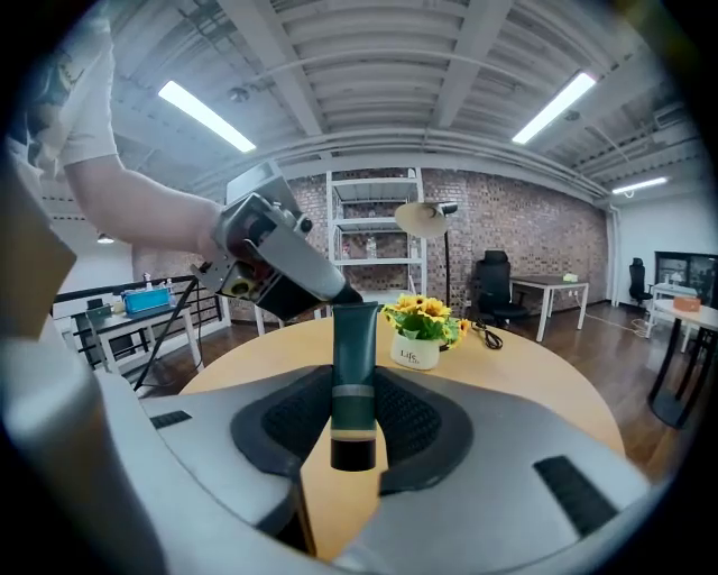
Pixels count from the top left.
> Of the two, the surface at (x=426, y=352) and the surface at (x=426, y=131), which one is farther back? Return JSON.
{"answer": "surface at (x=426, y=131)"}
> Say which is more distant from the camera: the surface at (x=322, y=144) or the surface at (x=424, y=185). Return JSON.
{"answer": "surface at (x=424, y=185)"}
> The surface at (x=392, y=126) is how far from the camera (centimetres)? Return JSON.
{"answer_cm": 188}
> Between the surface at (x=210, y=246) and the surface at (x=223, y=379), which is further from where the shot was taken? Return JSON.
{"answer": "surface at (x=223, y=379)"}
